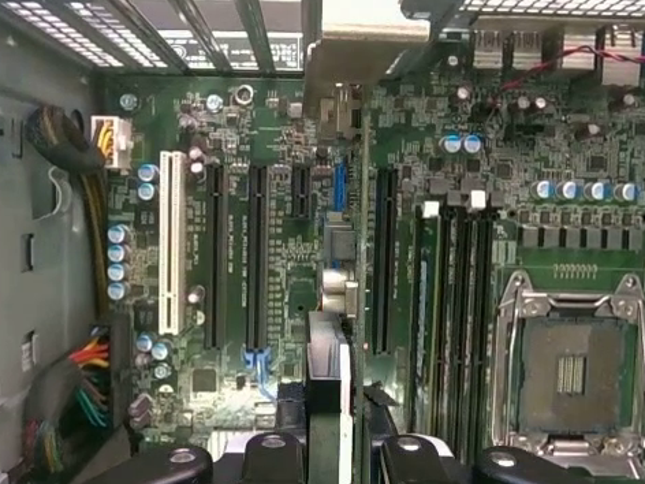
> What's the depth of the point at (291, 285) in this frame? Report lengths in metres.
0.265 m.
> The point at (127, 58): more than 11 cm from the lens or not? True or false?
True.
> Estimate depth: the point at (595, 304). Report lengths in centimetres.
26.8 cm.
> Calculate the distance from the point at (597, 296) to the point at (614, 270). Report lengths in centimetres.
1.6 cm.
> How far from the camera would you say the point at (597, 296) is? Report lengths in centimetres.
26.7 cm.
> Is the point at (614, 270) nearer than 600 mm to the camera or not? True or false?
True.
